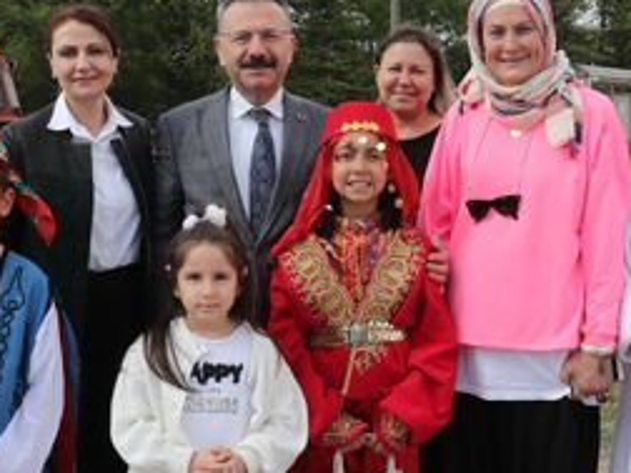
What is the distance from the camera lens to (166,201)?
3.28 m

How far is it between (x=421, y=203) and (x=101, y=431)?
1209 mm

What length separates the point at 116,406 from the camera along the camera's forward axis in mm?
2746

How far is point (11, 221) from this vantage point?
3.10 metres

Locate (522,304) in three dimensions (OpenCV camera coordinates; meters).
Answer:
(0.58, 0.19, 2.92)

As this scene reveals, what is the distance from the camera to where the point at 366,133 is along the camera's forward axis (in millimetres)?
2928

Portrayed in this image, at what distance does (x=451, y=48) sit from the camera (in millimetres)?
30259

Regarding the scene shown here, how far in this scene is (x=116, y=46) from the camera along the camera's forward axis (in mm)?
3244

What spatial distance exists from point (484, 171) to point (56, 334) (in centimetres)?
128

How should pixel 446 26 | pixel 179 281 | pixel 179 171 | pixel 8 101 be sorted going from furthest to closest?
pixel 446 26
pixel 8 101
pixel 179 171
pixel 179 281

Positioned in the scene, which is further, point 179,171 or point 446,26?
point 446,26

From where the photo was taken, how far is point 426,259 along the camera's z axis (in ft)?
9.75

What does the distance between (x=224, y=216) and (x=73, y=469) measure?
0.82m

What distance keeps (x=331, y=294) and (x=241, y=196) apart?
0.50 m

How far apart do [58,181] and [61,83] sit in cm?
31

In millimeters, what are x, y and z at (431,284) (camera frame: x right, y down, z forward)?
(332, 136, 2961)

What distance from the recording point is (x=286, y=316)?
294 centimetres

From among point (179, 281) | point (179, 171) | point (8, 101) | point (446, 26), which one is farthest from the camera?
point (446, 26)

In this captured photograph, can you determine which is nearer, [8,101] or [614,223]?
[614,223]

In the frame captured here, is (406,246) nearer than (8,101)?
Yes

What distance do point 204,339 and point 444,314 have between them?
26.9 inches

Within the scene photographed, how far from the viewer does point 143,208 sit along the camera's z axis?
323 centimetres

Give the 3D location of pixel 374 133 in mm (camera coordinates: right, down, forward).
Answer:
(165, -286, 2937)
